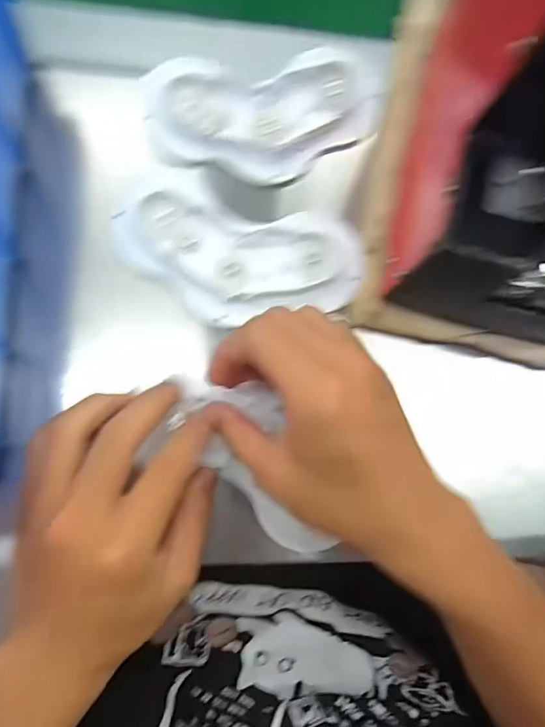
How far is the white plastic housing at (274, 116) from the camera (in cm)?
28.7
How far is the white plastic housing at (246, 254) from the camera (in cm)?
27.6
